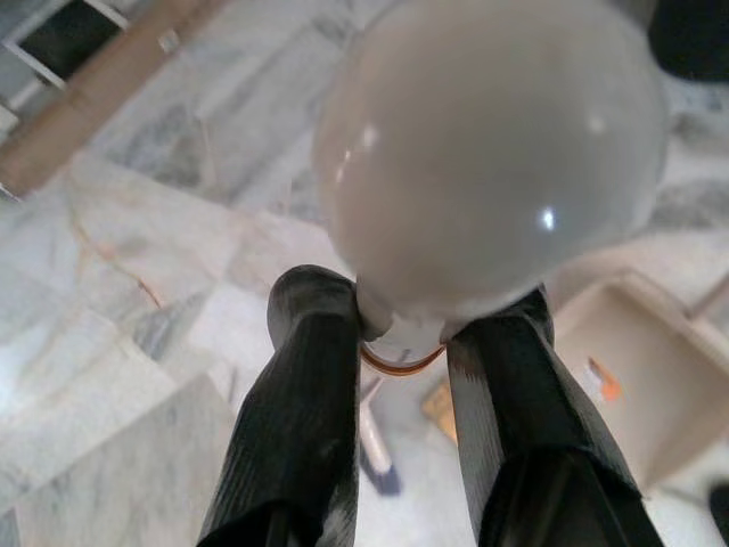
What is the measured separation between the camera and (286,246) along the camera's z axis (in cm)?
93.5

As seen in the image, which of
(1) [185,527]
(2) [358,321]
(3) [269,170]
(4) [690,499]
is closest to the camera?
(2) [358,321]

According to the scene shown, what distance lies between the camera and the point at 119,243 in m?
1.011

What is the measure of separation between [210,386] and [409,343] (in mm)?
844

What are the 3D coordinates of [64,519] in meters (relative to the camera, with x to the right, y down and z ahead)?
(-0.537, 0.434, 0.815)

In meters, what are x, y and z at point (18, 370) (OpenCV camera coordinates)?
(-0.710, 0.202, 0.937)

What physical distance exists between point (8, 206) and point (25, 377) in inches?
17.68

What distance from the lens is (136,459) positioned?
0.830 metres

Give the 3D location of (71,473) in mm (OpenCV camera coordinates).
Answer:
(-543, 367, 841)

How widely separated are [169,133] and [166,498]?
2.611 feet

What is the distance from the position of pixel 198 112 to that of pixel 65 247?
1.422 feet

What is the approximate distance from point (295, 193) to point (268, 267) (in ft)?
0.563

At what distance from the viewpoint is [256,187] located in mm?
1004

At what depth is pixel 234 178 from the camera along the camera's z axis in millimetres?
1023

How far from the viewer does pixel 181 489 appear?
2.617 ft

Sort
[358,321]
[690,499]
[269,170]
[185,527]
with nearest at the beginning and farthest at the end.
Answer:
[358,321]
[690,499]
[185,527]
[269,170]

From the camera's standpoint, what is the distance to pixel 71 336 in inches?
37.19

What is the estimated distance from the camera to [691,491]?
655 millimetres

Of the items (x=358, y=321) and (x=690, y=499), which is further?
(x=690, y=499)

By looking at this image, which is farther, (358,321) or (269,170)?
(269,170)

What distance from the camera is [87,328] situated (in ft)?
3.100

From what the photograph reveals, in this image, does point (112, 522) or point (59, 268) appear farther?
point (59, 268)

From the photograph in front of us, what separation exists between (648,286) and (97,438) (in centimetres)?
100.2
